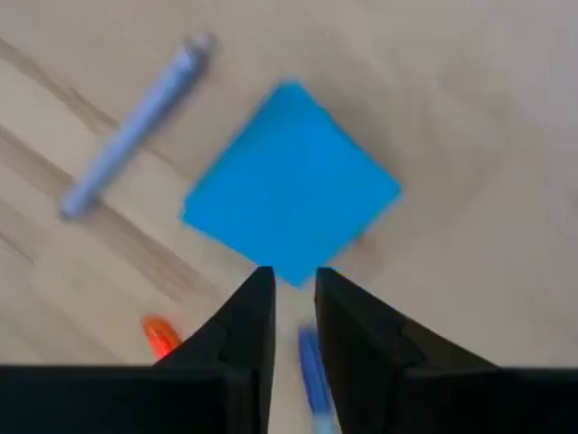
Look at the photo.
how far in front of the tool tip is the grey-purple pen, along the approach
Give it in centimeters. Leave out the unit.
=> 12.7
